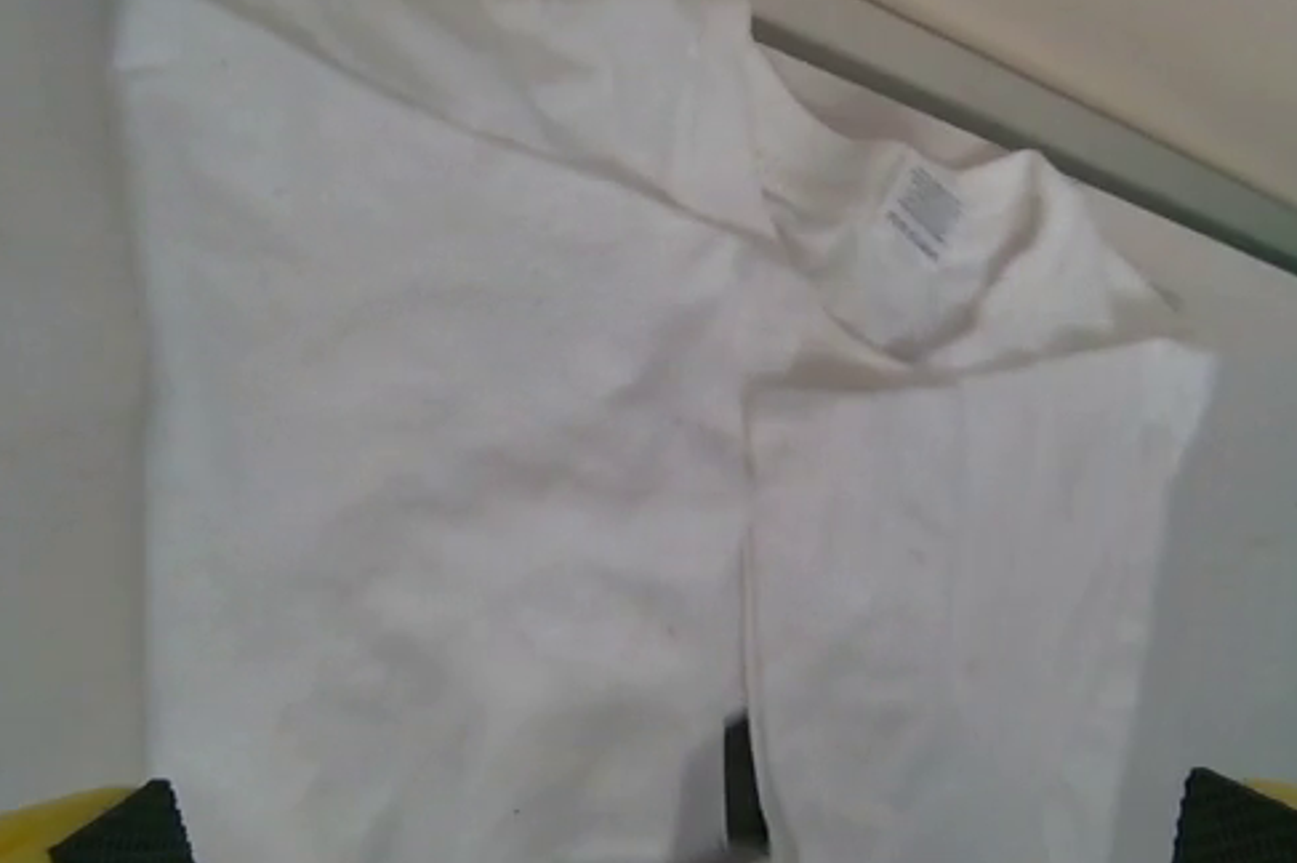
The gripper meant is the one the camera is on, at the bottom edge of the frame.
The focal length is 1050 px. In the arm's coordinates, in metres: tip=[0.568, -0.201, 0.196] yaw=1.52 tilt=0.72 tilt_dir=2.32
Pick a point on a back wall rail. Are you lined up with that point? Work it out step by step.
Back wall rail: at (1085, 129)
Going straight down, the gripper lands at: (286, 627)
Gap right in the image ≈ 0.276 m
Gap up in the image ≈ 0.159 m
Image right, in the arm's axes = (cos(yaw), sin(yaw)) = (cos(1.52), sin(1.52)) = (0.051, 0.999)
Image up, in the arm's axes = (-sin(yaw), cos(yaw)) = (-0.999, 0.051)
Move = gap right × image right + gap up × image up = 0.276 × (0.051, 0.999) + 0.159 × (-0.999, 0.051) = (-0.145, 0.284) m
Target = tip + move = (0.568, -0.201) + (-0.145, 0.284) = (0.423, 0.083) m
Length of the move = √((-0.145)² + 0.284²) = 0.319 m
Lined up (within 0.02 m)? 0.319 ≥ 0.02, so no
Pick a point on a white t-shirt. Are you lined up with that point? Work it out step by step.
White t-shirt: at (475, 422)
Going straight down, the gripper lands at: (286, 627)
Gap right in the image ≈ 0.047 m
Gap up in the image ≈ 0.049 m
Image right, in the arm's axes = (cos(yaw), sin(yaw)) = (cos(1.52), sin(1.52)) = (0.051, 0.999)
Image up, in the arm's axes = (-sin(yaw), cos(yaw)) = (-0.999, 0.051)
Move = gap right × image right + gap up × image up = 0.047 × (0.051, 0.999) + 0.049 × (-0.999, 0.051) = (-0.047, 0.049) m
Target = tip + move = (0.568, -0.201) + (-0.047, 0.049) = (0.521, -0.152) m
Length of the move = √((-0.047)² + 0.049²) = 0.068 m
Lined up (within 0.02 m)? 0.068 ≥ 0.02, so no
